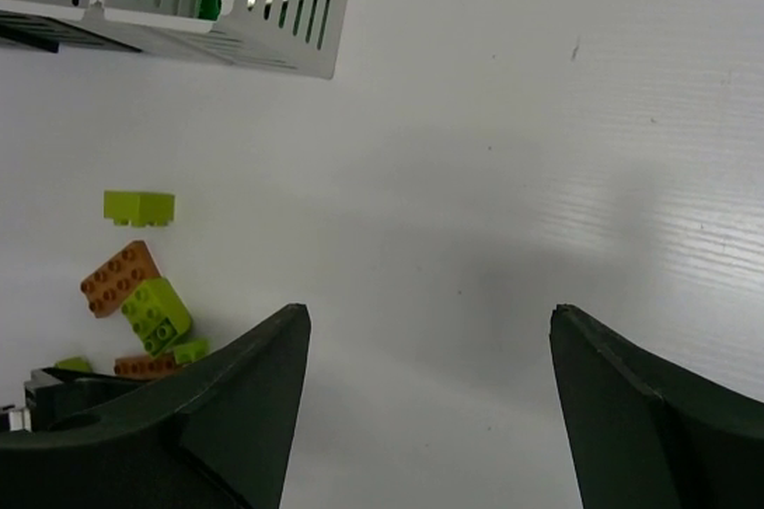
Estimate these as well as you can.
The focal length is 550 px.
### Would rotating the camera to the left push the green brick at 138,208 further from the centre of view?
no

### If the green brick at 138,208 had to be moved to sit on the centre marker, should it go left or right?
right

